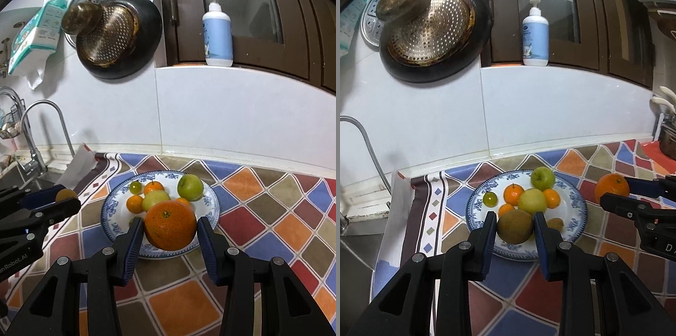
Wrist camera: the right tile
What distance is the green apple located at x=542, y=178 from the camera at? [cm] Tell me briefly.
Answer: That's 29.7 cm.
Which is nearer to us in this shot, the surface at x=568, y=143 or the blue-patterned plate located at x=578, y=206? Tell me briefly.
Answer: The blue-patterned plate located at x=578, y=206 is in front.
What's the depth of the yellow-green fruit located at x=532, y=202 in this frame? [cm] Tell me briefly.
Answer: I'd say 24.1 cm.
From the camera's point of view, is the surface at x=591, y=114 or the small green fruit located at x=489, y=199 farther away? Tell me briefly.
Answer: I think the surface at x=591, y=114.
